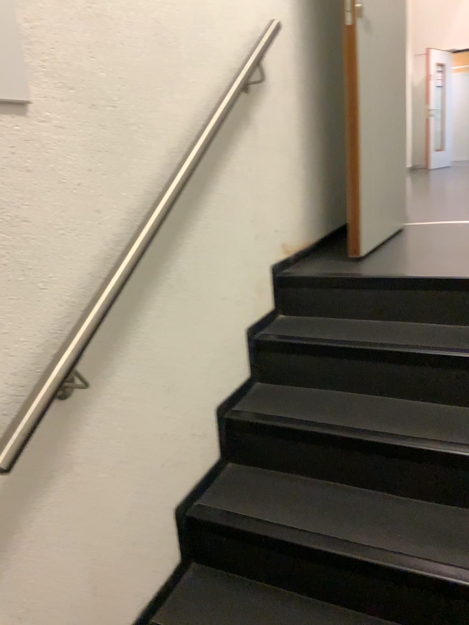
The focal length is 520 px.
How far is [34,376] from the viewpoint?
0.96 metres

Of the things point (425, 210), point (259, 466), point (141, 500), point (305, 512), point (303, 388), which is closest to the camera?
point (141, 500)

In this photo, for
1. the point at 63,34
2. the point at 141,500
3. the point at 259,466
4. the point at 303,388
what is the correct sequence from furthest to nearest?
the point at 303,388 → the point at 259,466 → the point at 141,500 → the point at 63,34

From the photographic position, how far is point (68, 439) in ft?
3.48

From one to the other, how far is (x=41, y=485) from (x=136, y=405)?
0.31 metres

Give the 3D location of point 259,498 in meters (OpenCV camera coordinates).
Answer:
(0.07, 0.56, 1.51)

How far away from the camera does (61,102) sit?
1005 millimetres

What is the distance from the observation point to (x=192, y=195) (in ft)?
5.05

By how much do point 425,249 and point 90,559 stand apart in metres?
1.85

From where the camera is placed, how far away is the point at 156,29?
3.99 feet

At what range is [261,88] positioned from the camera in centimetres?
185

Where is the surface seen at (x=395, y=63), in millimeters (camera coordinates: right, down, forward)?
(738, -1102, 2375)

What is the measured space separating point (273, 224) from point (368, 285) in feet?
1.42

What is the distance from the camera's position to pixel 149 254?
4.50 feet

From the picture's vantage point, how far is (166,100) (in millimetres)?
1342

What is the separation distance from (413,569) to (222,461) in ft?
2.16

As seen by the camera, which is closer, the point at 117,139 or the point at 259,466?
the point at 117,139

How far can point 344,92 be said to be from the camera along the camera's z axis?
203 cm

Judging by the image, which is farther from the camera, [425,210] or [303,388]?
[425,210]

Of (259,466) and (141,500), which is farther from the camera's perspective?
(259,466)

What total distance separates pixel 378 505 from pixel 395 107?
5.75 ft

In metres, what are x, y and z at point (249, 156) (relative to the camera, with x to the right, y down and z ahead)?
(0.05, -0.52, 1.81)

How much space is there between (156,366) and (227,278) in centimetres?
48
